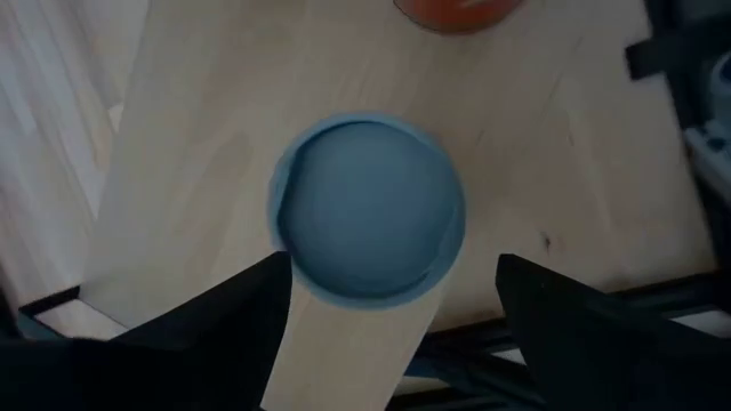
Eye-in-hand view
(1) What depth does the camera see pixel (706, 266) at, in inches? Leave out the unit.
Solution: 11.2
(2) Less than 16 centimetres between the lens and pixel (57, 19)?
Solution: nope
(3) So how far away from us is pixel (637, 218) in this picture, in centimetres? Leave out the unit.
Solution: 28.9
